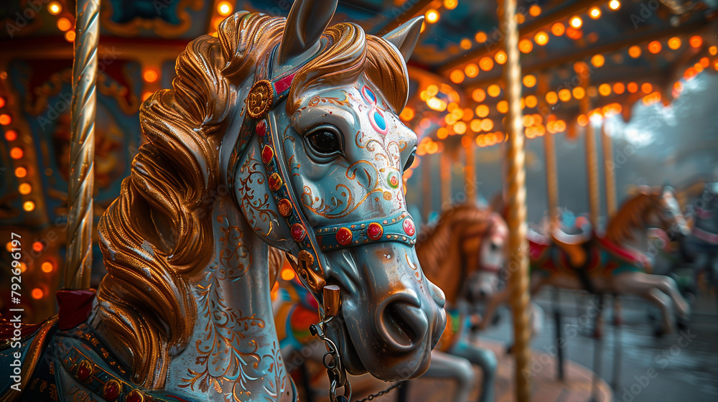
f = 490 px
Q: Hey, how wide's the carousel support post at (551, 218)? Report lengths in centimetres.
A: 4.6
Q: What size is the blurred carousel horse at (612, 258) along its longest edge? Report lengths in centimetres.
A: 113.9
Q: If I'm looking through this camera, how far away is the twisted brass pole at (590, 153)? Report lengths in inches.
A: 126.9
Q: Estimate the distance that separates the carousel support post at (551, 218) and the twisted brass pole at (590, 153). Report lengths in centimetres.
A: 52.5
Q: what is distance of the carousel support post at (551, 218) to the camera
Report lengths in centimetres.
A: 346.2
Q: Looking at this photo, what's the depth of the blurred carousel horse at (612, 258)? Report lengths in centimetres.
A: 262.2
